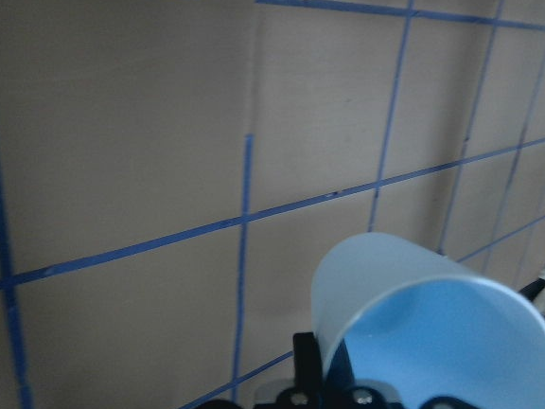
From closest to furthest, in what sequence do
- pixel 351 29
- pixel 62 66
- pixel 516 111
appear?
1. pixel 62 66
2. pixel 351 29
3. pixel 516 111

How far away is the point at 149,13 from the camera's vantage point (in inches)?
15.30

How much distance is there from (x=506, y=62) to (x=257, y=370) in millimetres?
696

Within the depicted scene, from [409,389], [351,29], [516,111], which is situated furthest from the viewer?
[516,111]

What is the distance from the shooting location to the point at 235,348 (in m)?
0.611

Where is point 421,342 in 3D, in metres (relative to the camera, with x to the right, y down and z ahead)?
(0.067, 0.062, 0.197)

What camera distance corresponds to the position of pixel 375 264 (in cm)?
15.5

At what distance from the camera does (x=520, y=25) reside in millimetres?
780

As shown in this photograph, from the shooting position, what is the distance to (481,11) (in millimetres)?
701

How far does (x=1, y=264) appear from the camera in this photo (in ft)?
1.252

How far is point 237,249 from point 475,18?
532 mm

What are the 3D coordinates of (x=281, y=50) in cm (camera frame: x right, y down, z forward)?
(1.0, -17.5, 49.7)

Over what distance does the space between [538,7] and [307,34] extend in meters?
0.558

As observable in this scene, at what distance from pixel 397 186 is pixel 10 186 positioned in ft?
1.825

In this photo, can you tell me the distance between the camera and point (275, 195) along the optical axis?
568mm

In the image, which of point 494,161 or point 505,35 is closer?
point 505,35

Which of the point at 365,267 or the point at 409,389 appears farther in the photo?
the point at 409,389

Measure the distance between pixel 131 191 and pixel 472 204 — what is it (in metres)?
0.718

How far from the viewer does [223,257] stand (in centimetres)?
54.6

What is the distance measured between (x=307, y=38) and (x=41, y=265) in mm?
371

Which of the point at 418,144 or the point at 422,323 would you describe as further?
the point at 418,144

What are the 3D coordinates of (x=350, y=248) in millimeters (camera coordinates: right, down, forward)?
(33, 19, 184)

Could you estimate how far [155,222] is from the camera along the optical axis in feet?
1.538
